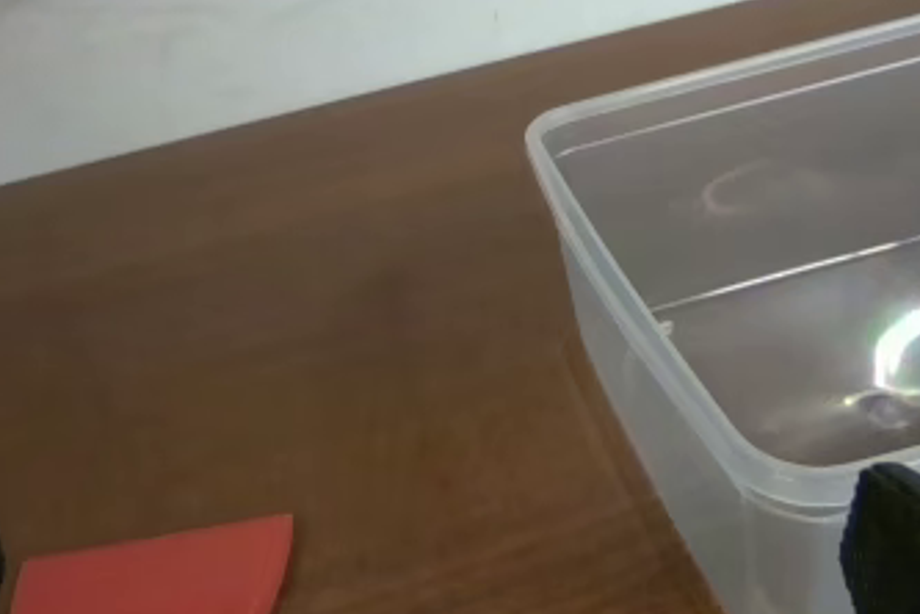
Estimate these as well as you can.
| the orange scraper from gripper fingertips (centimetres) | 23.2 |
